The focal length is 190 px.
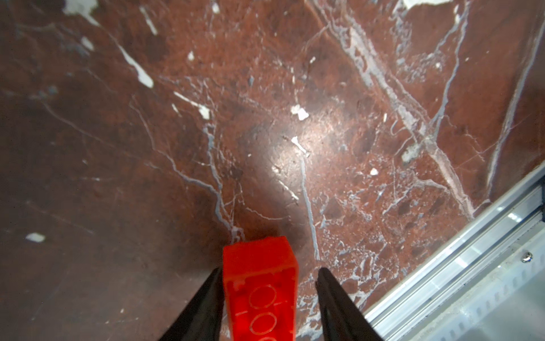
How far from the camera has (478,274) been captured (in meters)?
0.167

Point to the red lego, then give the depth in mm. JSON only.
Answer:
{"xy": [259, 283], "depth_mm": 80}

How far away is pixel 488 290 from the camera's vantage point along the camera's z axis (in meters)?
0.177

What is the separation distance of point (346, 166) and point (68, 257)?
13.3cm

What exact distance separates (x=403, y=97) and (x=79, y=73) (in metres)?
0.136

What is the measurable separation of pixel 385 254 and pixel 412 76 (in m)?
0.105

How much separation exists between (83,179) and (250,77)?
0.074m

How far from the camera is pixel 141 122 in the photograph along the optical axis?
7.3 centimetres

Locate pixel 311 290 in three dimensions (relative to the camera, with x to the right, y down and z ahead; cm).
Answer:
(2.6, 7.3, 12.4)

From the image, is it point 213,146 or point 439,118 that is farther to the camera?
point 439,118

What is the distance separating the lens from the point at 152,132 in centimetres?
7.4

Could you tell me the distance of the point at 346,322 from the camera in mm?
61

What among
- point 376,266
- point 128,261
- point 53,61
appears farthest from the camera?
point 376,266

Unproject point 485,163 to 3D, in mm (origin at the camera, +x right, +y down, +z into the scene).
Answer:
(145, -4, 129)

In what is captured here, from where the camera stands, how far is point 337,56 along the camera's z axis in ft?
0.273

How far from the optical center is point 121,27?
0.207 feet

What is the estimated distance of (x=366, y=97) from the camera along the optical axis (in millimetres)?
92

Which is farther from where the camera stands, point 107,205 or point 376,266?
point 376,266
